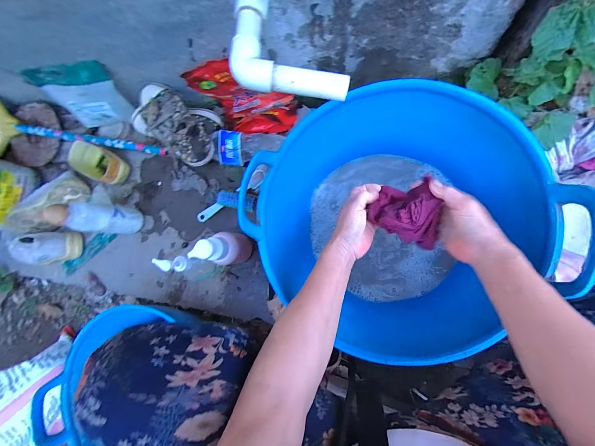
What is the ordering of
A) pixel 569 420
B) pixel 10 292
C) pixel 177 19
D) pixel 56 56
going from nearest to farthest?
pixel 569 420 < pixel 177 19 < pixel 56 56 < pixel 10 292

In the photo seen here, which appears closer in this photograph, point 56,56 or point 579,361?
point 579,361

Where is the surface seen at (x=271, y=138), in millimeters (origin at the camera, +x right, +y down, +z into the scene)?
(-58, -192, 577)

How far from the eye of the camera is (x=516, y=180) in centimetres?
36.5

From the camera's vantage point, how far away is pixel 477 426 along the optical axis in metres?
0.304

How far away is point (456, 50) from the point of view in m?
0.421

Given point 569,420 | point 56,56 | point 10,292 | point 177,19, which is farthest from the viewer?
point 10,292

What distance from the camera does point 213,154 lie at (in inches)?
22.03

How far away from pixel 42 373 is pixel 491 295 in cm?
98.8

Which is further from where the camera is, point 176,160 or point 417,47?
point 176,160

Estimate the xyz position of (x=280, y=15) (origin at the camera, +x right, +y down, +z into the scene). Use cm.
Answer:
(-2.5, -31.6, 38.9)

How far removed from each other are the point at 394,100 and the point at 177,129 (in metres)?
0.420

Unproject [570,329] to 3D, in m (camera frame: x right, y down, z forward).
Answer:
(0.238, 0.093, 0.223)

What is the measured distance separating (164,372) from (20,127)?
98.1cm

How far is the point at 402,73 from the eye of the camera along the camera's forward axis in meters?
0.487

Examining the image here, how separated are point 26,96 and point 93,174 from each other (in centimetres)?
30.7

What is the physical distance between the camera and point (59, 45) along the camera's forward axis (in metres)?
0.510

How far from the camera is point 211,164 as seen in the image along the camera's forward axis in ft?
2.144

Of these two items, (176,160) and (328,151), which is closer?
(328,151)

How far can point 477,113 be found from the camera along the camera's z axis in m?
0.361

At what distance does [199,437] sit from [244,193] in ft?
0.909

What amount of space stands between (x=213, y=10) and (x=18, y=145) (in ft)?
2.566

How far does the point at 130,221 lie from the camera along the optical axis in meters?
0.638
